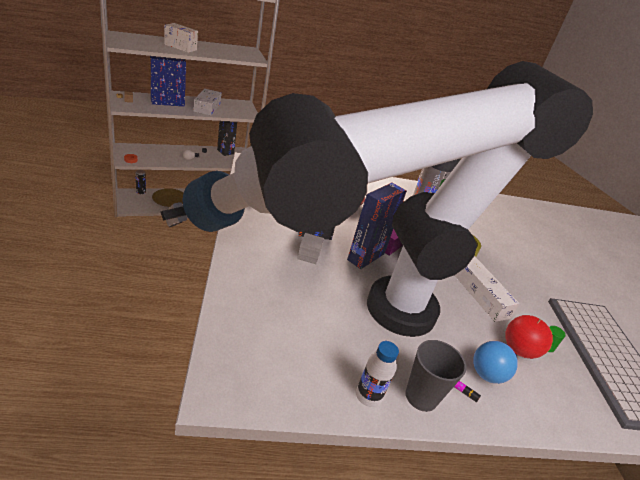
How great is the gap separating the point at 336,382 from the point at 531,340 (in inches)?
14.10

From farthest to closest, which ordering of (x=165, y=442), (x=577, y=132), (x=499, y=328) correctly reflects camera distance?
1. (x=165, y=442)
2. (x=499, y=328)
3. (x=577, y=132)

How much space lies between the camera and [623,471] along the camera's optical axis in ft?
5.95

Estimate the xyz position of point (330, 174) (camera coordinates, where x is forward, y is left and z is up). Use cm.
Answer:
(44.3, -1.0, 6.2)

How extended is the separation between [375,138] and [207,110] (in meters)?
1.99

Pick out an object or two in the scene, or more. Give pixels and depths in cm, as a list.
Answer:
- bottle (377, 374): 67.4 cm
- cube (310, 248): 94.6 cm

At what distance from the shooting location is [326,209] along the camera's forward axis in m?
0.47

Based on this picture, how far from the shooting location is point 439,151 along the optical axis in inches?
21.55

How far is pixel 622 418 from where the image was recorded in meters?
0.78

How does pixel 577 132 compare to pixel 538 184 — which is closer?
pixel 577 132

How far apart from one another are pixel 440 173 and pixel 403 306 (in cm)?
39.6

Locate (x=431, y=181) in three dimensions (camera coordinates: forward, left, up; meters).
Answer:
(1.116, -0.264, 0.139)

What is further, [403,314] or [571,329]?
[571,329]

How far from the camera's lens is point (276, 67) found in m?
3.79

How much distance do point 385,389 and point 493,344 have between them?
21.5 cm

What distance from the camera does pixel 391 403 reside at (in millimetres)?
729

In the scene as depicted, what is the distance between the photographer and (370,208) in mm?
909

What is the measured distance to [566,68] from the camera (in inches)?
172.15
